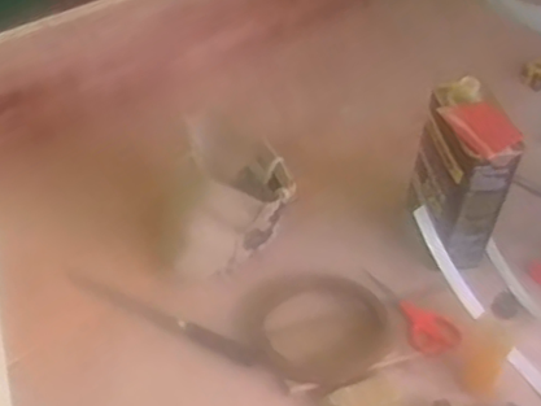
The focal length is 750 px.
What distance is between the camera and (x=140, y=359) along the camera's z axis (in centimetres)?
101.8

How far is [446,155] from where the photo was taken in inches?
40.48

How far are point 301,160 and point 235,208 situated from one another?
364mm

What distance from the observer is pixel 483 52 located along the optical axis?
61.11 inches

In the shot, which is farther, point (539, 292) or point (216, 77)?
point (216, 77)

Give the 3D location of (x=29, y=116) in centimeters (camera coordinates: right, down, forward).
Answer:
(-38.2, -13.8, 119.4)

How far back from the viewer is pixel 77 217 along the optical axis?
113.3 cm

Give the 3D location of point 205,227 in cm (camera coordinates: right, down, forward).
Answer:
(-9.2, 3.5, 106.6)

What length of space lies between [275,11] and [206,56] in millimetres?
180

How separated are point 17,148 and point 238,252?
40.2 cm

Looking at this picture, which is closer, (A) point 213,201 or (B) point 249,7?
(A) point 213,201

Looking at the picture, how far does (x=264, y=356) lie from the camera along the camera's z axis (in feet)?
3.294

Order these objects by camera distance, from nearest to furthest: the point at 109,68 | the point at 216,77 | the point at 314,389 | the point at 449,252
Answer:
the point at 314,389
the point at 449,252
the point at 109,68
the point at 216,77

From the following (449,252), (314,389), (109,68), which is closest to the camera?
(314,389)

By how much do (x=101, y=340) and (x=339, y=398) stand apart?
337mm

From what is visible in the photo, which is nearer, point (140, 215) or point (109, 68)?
point (140, 215)

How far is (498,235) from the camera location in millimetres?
1160

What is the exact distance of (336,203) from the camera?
1.350 m

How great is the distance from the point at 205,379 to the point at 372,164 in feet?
1.781

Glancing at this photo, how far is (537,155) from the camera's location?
4.187 ft

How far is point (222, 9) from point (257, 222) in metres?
0.477

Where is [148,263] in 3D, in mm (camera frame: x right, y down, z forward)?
(-176, 88, 1082)

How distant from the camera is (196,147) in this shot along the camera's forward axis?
3.794ft
